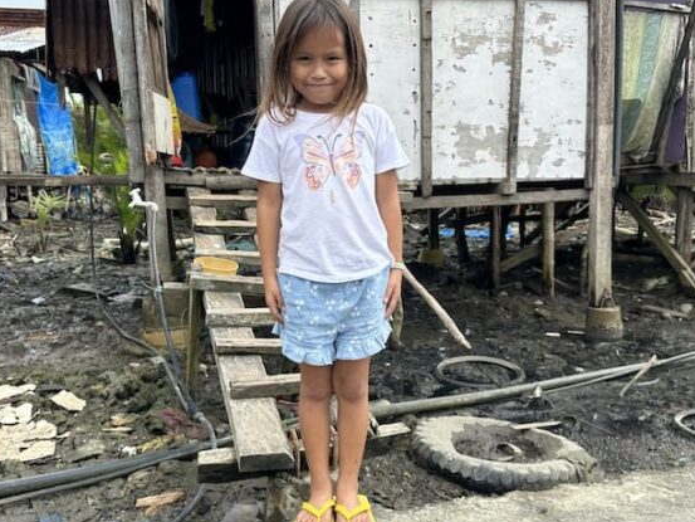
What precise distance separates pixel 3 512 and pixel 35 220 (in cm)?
1324

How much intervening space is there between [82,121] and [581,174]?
8.60m

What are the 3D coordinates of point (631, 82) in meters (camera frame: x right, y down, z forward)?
(3.23, -2.03, 7.71)

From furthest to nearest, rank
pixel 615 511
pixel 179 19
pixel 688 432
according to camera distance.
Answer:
pixel 179 19, pixel 688 432, pixel 615 511

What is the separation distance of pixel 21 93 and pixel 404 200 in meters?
13.8

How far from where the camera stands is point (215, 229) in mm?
5003

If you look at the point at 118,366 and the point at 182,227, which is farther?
the point at 182,227

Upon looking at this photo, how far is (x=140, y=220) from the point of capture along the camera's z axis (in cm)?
981

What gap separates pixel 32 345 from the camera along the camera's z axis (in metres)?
6.20

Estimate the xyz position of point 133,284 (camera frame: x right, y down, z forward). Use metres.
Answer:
(-2.76, 0.31, 8.83)

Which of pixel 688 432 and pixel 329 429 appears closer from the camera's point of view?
pixel 329 429

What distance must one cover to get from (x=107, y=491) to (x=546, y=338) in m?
4.60

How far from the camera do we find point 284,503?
8.73ft

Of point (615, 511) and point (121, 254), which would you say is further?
point (121, 254)

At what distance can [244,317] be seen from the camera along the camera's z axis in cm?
388

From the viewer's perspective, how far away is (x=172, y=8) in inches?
338

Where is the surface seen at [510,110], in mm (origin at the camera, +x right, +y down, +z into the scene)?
(1476, -1360, 6131)

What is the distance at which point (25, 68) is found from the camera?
53.9 feet

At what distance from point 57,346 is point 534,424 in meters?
4.31

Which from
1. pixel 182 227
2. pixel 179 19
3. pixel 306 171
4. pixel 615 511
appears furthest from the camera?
pixel 182 227

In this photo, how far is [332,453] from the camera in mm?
2708

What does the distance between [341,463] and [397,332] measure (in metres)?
3.81

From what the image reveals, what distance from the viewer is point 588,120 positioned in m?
6.33
